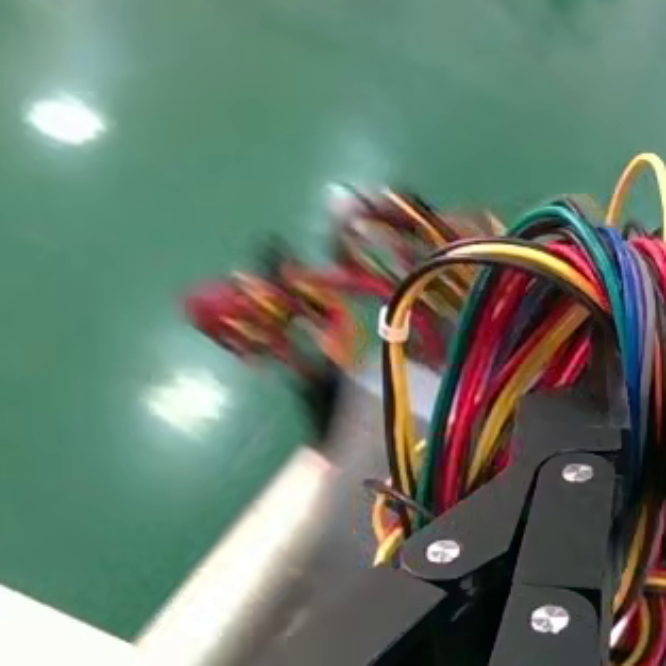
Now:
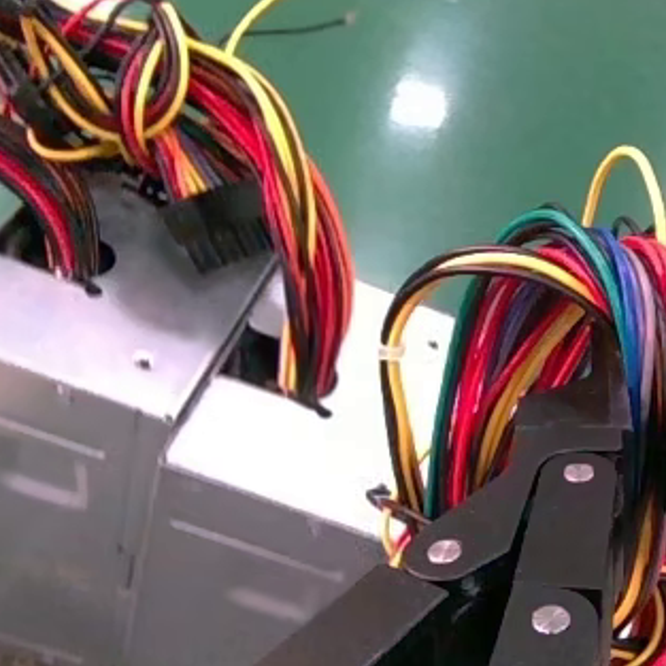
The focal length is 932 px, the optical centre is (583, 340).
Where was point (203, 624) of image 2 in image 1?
hidden
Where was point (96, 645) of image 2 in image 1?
hidden
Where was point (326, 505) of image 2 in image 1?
hidden
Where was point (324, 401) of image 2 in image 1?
hidden
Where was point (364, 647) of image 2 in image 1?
on the gripper
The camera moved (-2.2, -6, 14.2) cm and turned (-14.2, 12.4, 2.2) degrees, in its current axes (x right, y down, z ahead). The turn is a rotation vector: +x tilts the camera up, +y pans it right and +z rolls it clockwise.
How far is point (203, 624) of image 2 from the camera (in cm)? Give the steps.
In image 1: hidden, so can't triangulate
Depth by eye ≈ 26.8 cm
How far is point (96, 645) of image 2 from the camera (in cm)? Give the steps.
In image 1: hidden, so can't triangulate
Depth by eye ≈ 29.7 cm
